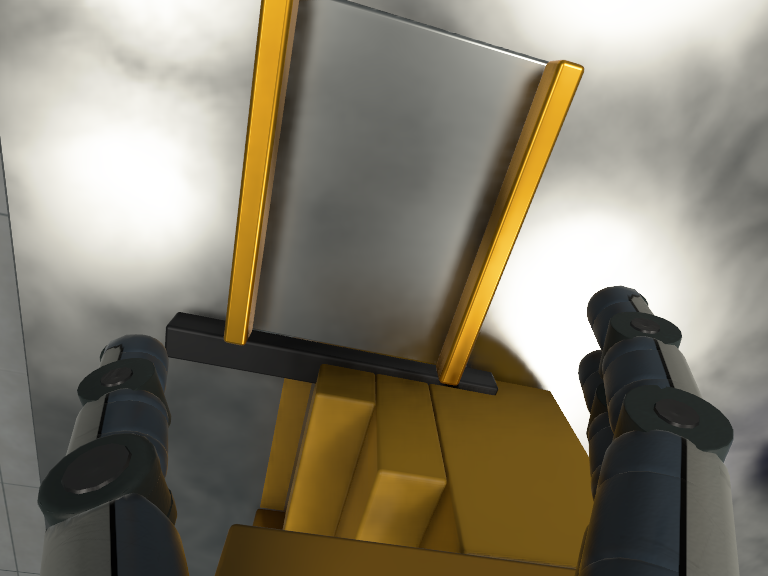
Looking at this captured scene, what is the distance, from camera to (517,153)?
0.545 feet

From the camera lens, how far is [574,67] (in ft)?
0.481

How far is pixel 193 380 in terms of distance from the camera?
248 millimetres

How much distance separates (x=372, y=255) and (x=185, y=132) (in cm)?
9.9

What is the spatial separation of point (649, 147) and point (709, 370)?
0.147 meters

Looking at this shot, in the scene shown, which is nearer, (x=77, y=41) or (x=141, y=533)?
(x=141, y=533)

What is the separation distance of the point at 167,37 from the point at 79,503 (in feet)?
0.584

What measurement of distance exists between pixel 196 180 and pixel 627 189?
205mm

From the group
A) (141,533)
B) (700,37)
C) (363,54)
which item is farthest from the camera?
(700,37)

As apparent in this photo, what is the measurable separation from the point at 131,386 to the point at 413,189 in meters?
0.123

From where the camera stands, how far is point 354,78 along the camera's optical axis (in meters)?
0.158

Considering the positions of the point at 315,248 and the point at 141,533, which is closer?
the point at 141,533

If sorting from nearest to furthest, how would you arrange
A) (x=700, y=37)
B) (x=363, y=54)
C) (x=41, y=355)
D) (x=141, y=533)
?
(x=141, y=533) < (x=363, y=54) < (x=700, y=37) < (x=41, y=355)

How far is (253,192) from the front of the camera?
161 millimetres

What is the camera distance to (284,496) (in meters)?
0.292

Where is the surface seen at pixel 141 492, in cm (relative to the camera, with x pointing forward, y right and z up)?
(7.1, -4.0, -3.4)

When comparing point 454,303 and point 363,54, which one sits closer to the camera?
point 363,54

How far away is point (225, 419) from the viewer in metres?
0.262

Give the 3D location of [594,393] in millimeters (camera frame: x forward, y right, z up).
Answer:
(107, 52, -26)

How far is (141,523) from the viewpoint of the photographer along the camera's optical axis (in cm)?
6.4

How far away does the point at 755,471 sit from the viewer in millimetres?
296

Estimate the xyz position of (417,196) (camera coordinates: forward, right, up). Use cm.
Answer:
(17.8, 1.4, 3.8)

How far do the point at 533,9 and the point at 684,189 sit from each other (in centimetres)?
11.3
